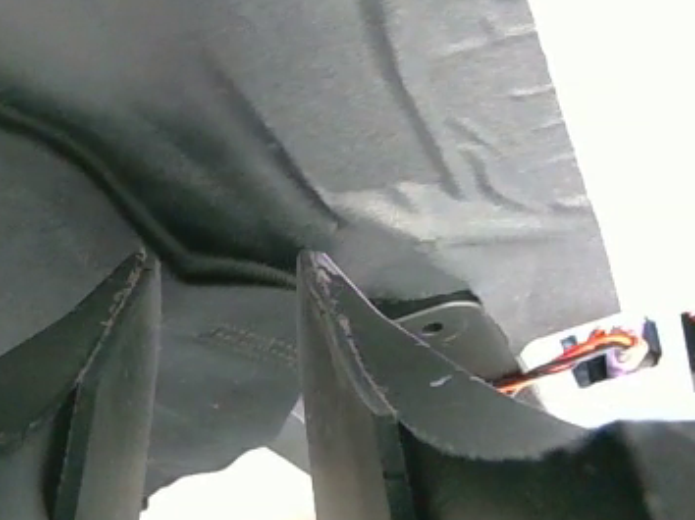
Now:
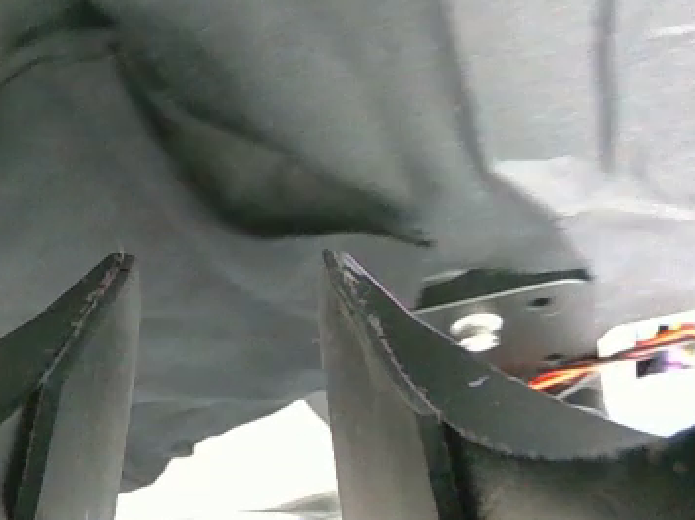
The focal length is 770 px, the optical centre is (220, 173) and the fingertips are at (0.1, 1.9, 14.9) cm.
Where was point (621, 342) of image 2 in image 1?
[543, 355]
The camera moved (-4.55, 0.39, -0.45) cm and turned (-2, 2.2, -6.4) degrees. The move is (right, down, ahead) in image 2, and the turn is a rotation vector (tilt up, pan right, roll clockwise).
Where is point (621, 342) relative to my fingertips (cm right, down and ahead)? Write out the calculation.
Match in image 1: (543, 355)
Lens distortion: small
Corrected for the turn = (543, 355) rotated by (2, -2.2, 6.4) degrees = (486, 357)
Disparity in x = 486 − 621 = -135 px
Pixels from centre = 486 − 220 = 266 px
Depth = (focal length × move right − pixels from centre × move ahead) ÷ disparity = (770 × (-4.55) − 266 × (-0.45)) ÷ (-135) = (-3503.5 − (-119.7)) ÷ (-135) = -3383.8 ÷ (-135) = 25.1 cm
Right of the camera ≈ 13.3 cm
Down from the camera ≈ 5.5 cm
From the fingertips = (right, down, depth) − fingertips = (13.3, 5.5, 25.1) − (0.1, 1.9, 14.9) = (13.2, 3.6, 10.2) cm
Would closing now pinch that exact spot? no
